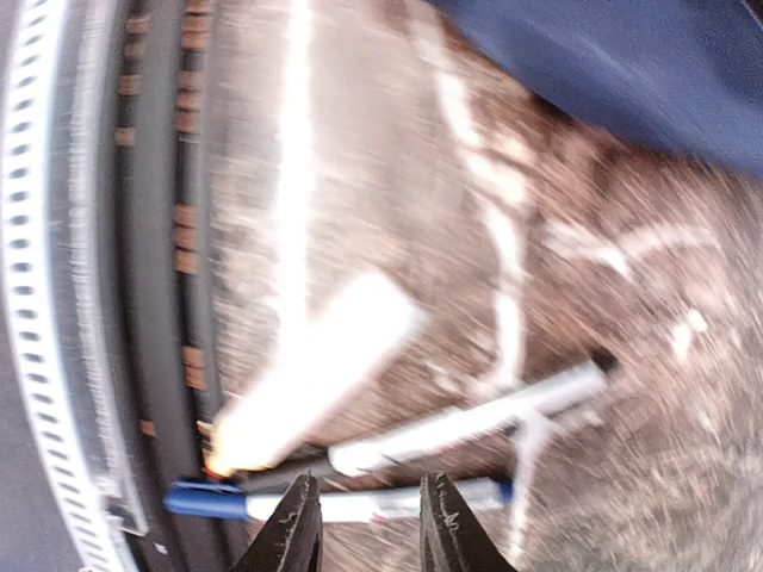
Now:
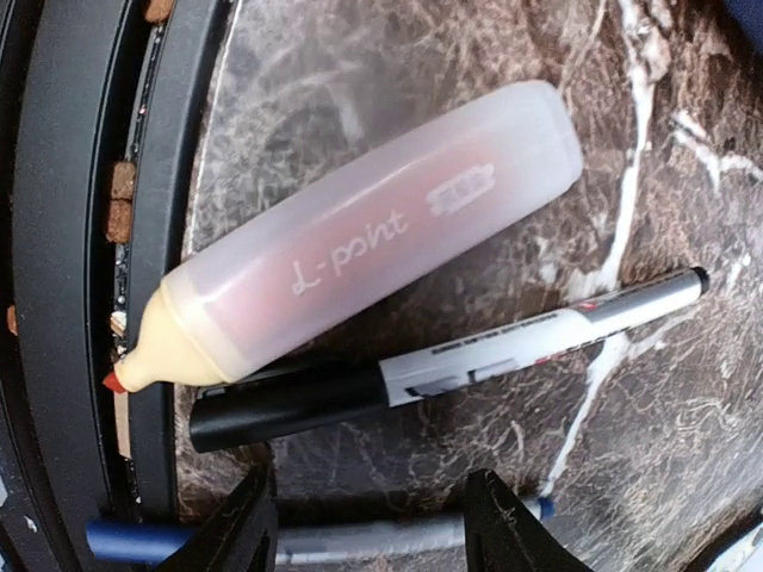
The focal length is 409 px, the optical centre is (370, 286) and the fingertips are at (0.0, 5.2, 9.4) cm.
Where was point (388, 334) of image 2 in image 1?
[343, 432]
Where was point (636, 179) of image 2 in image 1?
[514, 303]
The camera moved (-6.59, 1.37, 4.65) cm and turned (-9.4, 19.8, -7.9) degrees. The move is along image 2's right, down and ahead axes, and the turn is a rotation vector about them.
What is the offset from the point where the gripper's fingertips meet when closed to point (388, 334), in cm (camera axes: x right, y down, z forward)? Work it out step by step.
In image 1: (343, 432)
Lens distortion: small
Corrected for the turn = (343, 432) rotated by (9.4, -19.8, 7.9) degrees = (179, 354)
Parallax in x = 179 - 388 = -209 px
Pixels from centre = 179 - 370 = -191 px
Depth = (focal length × move right - pixels from centre × move ahead) / parallax = (409 × (-6.59) - (-191) × 4.65) / (-209) = (-2695.31 - (-888.15)) / (-209) = -1807.16 / (-209) = 8.6 cm
Right of the camera = (x - centre x) × depth / focal length = (388 - 370) × 8.6 / 409 = 0.4 cm
Down from the camera = (y - centre y) × depth / focal length = (334 - 286) × 8.6 / 409 = 1.0 cm
Offset = (right, down, depth) - fingertips = (0.4, 1.0, 8.6) - (0.0, 5.2, 9.4) = (0.4, -4.2, -0.8) cm
Between the fingers? no
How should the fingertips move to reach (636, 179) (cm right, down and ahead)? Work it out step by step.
In image 1: (514, 303)
Lens distortion: too large to triangulate
Depth ≈ 8.6 cm
Right of the camera ≈ 6.7 cm
Down from the camera ≈ -2.7 cm
Offset = (right, down, depth) - fingertips = (6.7, -2.7, 8.6) - (0.0, 5.2, 9.4) = (6.7, -7.9, -0.8) cm
Between the fingers? no
